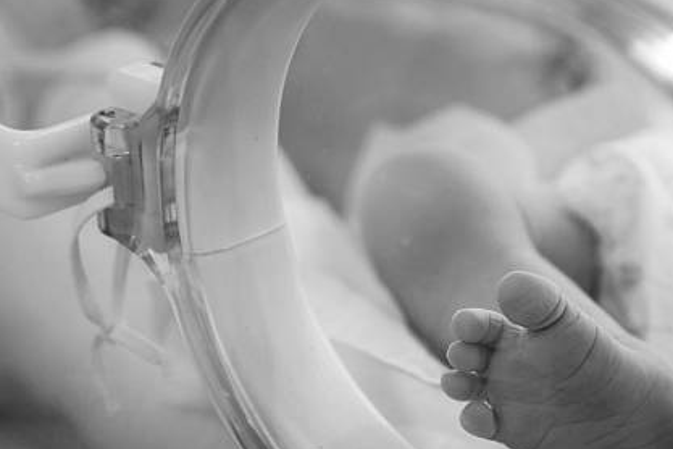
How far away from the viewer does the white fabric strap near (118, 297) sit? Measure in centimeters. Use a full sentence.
The depth of the white fabric strap near (118, 297) is 44.9 centimeters.
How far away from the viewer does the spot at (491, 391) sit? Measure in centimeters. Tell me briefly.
The depth of the spot at (491, 391) is 41.6 centimeters.
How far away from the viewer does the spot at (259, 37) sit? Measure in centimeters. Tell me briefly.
The depth of the spot at (259, 37) is 40.2 centimeters.
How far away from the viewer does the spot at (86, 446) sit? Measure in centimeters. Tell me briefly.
The depth of the spot at (86, 446) is 48.6 centimeters.
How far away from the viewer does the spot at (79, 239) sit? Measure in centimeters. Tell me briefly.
The depth of the spot at (79, 239) is 45.2 centimeters.
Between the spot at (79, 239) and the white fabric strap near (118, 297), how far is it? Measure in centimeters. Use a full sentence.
Taking depth into account, the white fabric strap near (118, 297) and the spot at (79, 239) are 1.9 centimeters apart.
